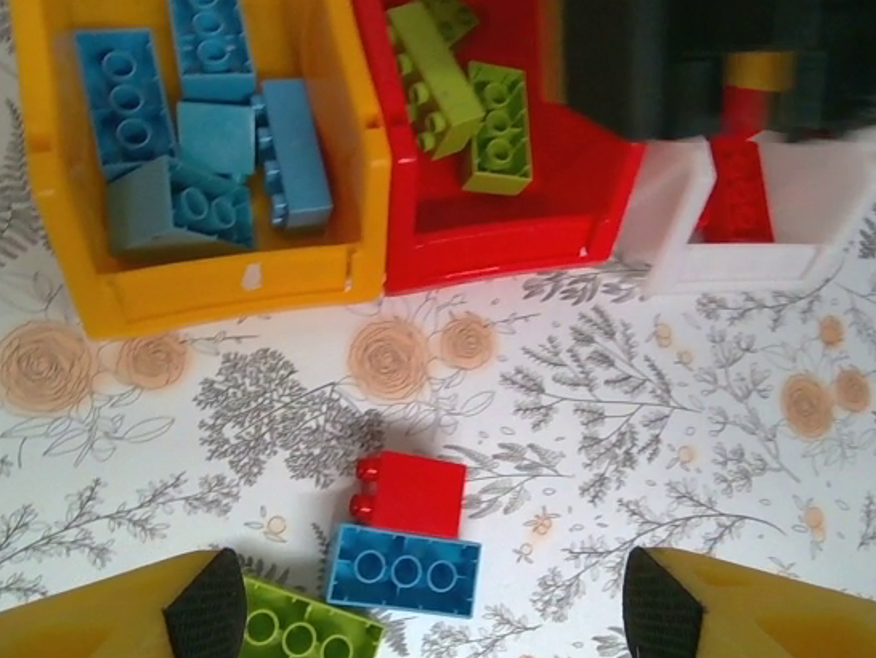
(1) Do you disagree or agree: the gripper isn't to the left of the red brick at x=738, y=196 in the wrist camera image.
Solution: disagree
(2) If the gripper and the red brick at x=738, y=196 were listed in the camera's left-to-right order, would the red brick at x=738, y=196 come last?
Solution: yes
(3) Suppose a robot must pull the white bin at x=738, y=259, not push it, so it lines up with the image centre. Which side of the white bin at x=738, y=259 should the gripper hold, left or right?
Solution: left
